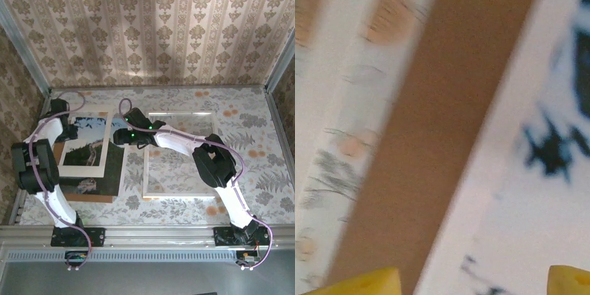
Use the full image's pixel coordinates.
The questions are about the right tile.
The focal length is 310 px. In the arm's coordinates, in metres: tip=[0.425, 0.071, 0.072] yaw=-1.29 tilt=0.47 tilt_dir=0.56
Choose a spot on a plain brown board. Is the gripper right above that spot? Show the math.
Plain brown board: pixel (441, 134)
Going straight down, the gripper lands at: (489, 237)
Offset right in the picture ≈ -0.022 m
Offset up in the picture ≈ 0.050 m
Picture right, in the arm's axes = (cos(yaw), sin(yaw)) = (cos(-1.29), sin(-1.29)) = (0.277, -0.961)
Picture up, in the arm's axes = (-sin(yaw), cos(yaw)) = (0.961, 0.277)
Move = offset right * picture right + offset up * picture up = -0.022 * (0.277, -0.961) + 0.050 * (0.961, 0.277) = (0.042, 0.035) m
Goal = tip + move = (0.425, 0.071) + (0.042, 0.035) = (0.467, 0.106) m
Length of the move = sqrt(0.042^2 + 0.035^2) = 0.055 m
Lined up (within 0.02 m)? 0.055 >= 0.02, so no
